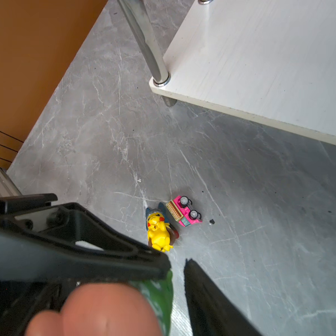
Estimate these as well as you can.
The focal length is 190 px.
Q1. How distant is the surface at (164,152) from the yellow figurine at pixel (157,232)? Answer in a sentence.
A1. The actual distance between the yellow figurine at pixel (157,232) and the surface at (164,152) is close to 141 millimeters.

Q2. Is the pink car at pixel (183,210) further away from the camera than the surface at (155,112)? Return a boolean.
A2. False

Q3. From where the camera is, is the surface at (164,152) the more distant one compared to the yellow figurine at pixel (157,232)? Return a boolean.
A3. True

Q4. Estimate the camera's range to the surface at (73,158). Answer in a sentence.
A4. In this image, the depth of the surface at (73,158) is roughly 416 millimeters.

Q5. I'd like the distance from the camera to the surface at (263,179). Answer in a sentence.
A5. Judging by eye, the surface at (263,179) is 312 millimeters from the camera.

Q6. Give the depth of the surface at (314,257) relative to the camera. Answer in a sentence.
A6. The distance between the lens and the surface at (314,257) is 277 millimeters.

